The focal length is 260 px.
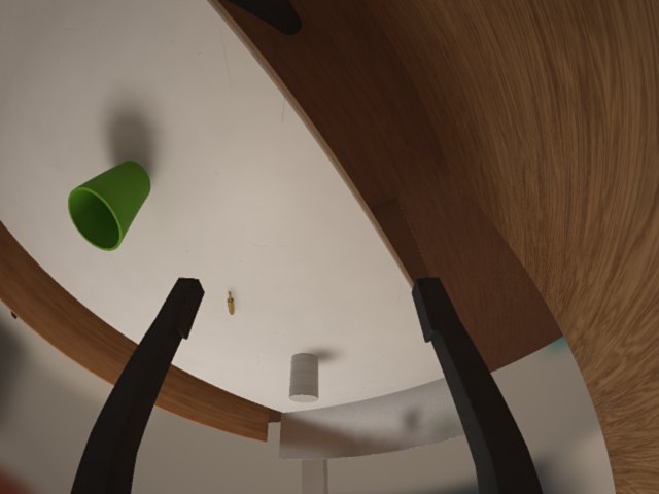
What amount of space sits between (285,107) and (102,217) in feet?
0.726

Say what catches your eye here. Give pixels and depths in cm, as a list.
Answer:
- cylinder [304,378]: 42.8 cm
- plug [231,304]: 35.0 cm
- cup [117,196]: 17.5 cm

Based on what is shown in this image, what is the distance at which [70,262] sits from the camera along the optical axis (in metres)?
0.308

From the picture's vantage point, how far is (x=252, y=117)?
20.0 cm

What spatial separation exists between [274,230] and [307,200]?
5.2 cm

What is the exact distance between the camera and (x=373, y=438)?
1.940 ft

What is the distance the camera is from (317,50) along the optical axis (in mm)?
837

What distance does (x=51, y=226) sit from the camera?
0.256m

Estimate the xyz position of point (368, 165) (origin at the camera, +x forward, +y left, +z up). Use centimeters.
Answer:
(118.1, -18.1, 38.4)

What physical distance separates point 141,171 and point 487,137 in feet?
2.354

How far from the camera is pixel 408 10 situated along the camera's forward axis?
1.552ft

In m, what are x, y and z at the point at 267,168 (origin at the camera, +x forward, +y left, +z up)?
(0.232, 0.058, 0.073)

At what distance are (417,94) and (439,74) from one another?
1.261 feet

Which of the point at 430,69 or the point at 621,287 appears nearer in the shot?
the point at 621,287

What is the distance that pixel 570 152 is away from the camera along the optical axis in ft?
0.838

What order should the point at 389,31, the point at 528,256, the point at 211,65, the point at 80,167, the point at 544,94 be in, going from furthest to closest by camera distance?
the point at 389,31 → the point at 528,256 → the point at 544,94 → the point at 80,167 → the point at 211,65

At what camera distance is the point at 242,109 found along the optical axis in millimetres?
194

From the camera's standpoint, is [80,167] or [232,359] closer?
[80,167]
